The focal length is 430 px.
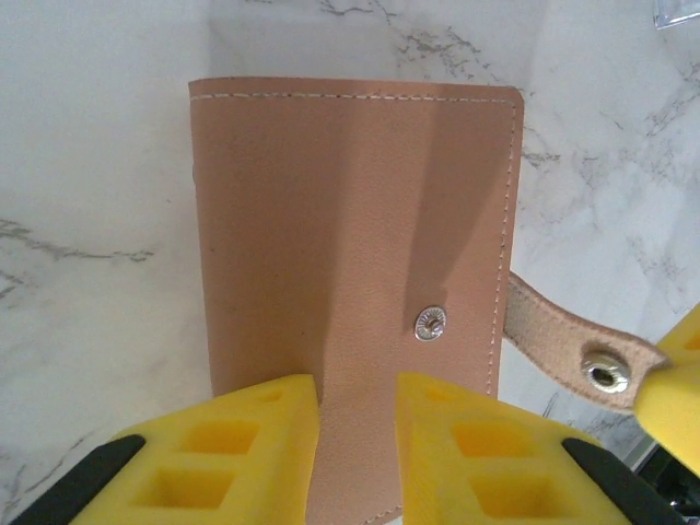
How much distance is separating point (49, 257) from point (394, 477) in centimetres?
8.9

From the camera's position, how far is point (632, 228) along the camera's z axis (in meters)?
0.22

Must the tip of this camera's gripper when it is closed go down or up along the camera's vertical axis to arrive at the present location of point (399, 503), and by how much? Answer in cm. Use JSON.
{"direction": "down", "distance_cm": 3.2}

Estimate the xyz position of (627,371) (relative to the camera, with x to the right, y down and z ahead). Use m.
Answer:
(0.060, 0.024, 0.091)

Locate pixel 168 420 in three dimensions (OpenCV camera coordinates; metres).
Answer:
(-0.029, 0.026, 0.069)

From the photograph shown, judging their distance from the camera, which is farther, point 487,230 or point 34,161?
point 487,230

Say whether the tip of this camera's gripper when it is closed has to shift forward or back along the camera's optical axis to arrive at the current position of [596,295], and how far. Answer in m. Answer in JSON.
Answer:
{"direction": "forward", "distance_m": 0.112}

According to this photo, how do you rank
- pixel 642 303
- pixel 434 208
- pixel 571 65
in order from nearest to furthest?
pixel 434 208
pixel 571 65
pixel 642 303

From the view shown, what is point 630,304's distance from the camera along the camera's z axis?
0.24 metres

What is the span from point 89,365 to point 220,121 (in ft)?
0.17

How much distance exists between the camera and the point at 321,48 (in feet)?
0.32

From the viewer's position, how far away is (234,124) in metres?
0.07

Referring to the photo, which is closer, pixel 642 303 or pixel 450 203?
pixel 450 203

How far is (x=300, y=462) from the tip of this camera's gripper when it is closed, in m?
0.02

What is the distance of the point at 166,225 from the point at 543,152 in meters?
0.13

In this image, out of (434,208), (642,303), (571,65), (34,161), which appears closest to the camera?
(34,161)

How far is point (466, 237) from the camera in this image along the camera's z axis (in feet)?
0.32

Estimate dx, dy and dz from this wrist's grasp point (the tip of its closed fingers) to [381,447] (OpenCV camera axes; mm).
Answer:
(7, 15, 6)

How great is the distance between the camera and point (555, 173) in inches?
6.45

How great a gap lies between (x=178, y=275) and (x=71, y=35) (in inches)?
1.76

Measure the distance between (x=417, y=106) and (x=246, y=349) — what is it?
0.06m

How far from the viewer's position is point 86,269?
0.251ft

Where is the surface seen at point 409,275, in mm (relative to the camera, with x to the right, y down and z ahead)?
(13, 3, 91)

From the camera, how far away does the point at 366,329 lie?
0.296ft

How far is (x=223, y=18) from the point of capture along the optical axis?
83 mm
